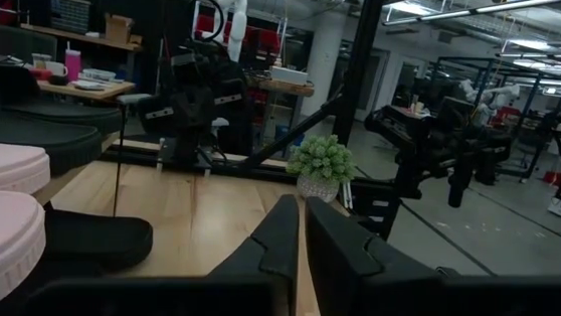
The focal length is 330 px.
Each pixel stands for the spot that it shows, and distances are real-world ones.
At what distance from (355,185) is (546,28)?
5.37 metres

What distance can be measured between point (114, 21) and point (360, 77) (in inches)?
174.52

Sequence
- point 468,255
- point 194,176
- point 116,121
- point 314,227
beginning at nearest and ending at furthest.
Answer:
point 314,227, point 116,121, point 194,176, point 468,255

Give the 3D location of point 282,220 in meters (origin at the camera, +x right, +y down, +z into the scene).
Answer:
(0.000, 0.016, 0.085)

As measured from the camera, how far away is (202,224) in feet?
1.78

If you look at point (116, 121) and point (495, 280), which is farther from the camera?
point (116, 121)

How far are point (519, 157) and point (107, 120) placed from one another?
592.4cm

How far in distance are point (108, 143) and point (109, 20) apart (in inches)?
181.97

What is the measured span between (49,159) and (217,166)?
540 millimetres

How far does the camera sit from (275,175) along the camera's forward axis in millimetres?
824

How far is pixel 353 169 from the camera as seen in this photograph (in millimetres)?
724

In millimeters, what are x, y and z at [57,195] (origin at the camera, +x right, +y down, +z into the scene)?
(-371, 63, 527)

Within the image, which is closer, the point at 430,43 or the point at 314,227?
the point at 314,227

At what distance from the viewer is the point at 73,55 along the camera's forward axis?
2088 mm

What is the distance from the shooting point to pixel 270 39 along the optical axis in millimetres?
4399

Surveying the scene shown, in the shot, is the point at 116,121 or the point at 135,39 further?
the point at 135,39

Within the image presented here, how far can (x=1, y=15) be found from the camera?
12.041 feet

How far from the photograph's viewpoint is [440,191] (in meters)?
4.11

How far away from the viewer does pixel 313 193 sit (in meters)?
0.72

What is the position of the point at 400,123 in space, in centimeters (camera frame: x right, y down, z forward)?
(37.0, -10.7, 101.1)

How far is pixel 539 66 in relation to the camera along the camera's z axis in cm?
474.2

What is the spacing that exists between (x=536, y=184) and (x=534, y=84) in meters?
1.77

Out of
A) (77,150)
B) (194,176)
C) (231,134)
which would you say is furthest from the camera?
(231,134)
